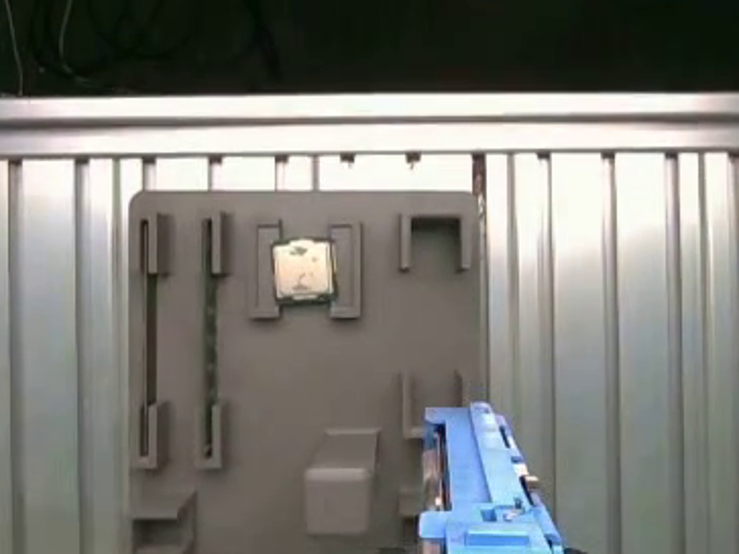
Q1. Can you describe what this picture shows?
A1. A grey fixture with raised brackets and a small square metallic chip sits on a ridged metal surface, with a blue plastic part at the lower right.

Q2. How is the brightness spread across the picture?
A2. Bright metal surface, dark background at the top

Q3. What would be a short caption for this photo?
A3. Grey fixture holding a square chip

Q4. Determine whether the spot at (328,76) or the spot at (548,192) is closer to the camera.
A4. spot at (548,192)

